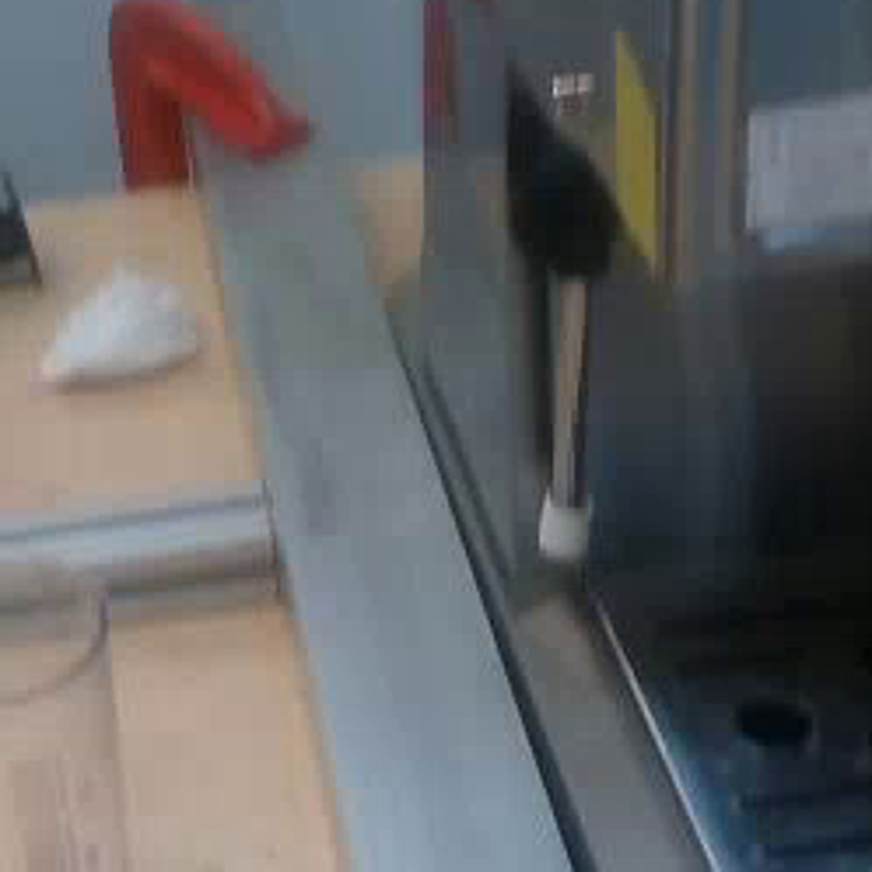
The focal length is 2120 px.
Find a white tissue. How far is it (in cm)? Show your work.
Location: (131, 327)
Edges: (81, 380), (176, 292)
Size in pixels = sqrt((176 - 81)^2 + (380 - 292)^2) = 129 px
Real size: about 4.8 cm
Distance from the camera = focal length * real size / size in pixels = 2120 * 4.8 / 129 = 78.9 cm
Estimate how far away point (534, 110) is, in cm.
49.1
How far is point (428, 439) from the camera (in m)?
0.652
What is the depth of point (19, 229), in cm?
84.1
